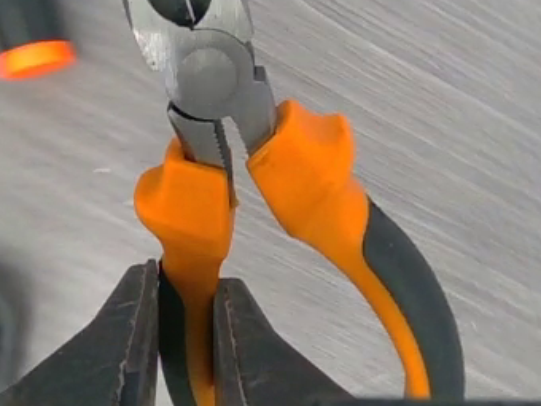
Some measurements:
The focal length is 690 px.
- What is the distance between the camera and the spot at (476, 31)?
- 0.369 m
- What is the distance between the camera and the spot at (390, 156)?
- 0.361 m
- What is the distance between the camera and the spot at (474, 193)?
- 0.371 m
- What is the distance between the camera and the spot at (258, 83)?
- 0.117 m
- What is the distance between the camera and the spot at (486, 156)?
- 0.371 m
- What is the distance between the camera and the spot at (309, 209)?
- 0.122 m
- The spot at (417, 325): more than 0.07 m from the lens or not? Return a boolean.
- true
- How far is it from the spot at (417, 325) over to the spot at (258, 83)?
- 0.056 m
